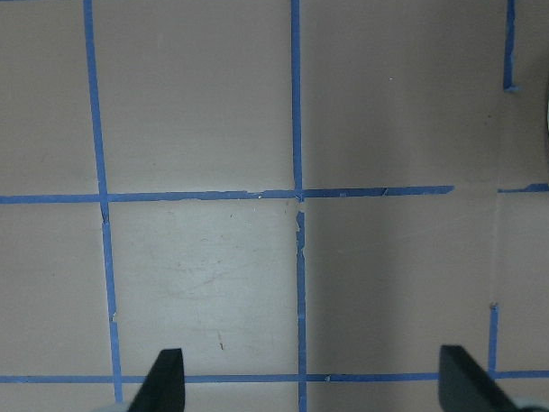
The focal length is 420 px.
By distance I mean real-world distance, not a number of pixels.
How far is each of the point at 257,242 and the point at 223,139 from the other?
13.1cm

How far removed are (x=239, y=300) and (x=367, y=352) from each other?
6.92 inches

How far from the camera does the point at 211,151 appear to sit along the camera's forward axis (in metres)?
0.500

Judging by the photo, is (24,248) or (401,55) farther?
(24,248)

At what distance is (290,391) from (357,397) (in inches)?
3.41

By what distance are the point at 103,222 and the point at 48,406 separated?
0.867ft

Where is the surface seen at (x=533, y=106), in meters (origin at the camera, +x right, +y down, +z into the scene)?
(0.301, -0.115, 0.484)

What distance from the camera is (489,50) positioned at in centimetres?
47.6

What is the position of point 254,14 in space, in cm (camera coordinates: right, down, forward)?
(-2.3, -21.8, 47.7)

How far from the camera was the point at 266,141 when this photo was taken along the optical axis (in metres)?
0.497

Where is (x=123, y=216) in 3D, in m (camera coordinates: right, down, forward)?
(-0.186, 0.013, 0.514)

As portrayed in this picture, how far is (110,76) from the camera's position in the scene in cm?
49.1

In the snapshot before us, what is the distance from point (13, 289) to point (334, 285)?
0.408 metres

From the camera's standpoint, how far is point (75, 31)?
1.589 ft

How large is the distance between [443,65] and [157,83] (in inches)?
13.09

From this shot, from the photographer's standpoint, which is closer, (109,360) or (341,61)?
(341,61)

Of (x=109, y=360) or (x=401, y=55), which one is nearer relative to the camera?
(x=401, y=55)

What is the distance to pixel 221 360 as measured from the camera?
537mm

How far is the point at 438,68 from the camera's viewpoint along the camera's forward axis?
0.481 m

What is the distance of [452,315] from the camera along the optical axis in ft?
1.713

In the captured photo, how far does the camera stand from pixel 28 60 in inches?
19.30
